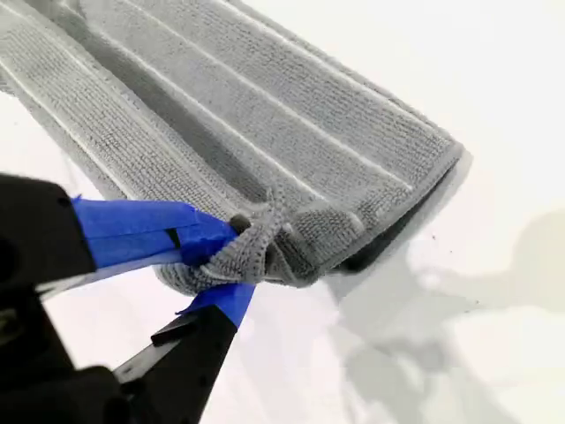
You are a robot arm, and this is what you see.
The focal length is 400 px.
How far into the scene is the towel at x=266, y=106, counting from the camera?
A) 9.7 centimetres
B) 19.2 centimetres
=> B)
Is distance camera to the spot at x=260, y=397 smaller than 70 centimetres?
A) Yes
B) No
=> A)
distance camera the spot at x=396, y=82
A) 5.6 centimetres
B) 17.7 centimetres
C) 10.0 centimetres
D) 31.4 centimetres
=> B)
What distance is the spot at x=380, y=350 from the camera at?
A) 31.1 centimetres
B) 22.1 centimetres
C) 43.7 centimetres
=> B)
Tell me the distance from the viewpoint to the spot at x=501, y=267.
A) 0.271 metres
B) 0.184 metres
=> B)
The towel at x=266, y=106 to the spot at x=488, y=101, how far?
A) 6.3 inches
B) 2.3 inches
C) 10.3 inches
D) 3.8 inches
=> D)
